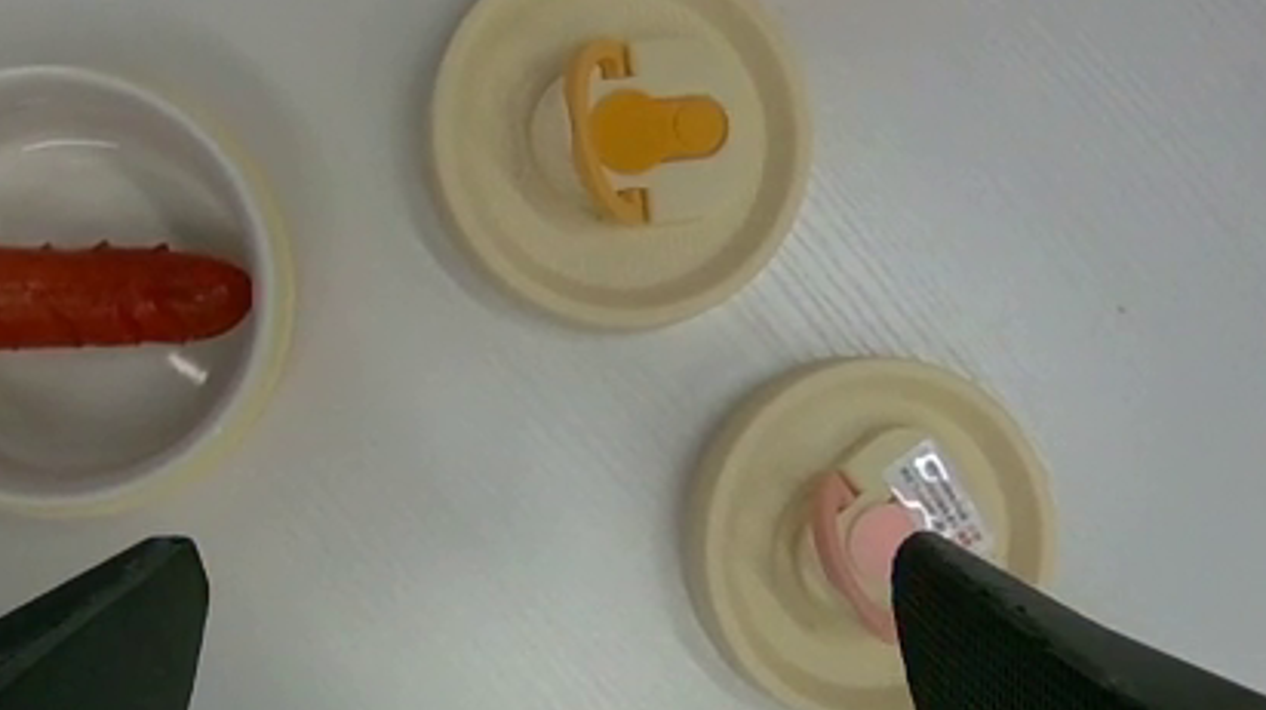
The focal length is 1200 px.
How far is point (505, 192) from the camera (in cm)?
35.3
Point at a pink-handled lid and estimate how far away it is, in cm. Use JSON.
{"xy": [852, 548], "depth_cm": 36.3}
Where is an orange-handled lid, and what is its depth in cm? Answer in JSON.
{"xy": [622, 133], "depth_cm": 35.2}
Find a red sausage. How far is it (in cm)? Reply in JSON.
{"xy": [56, 296], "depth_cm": 30.4}
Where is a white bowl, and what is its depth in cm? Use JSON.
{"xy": [69, 133], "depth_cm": 32.7}
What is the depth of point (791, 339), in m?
0.380
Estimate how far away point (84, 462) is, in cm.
33.0
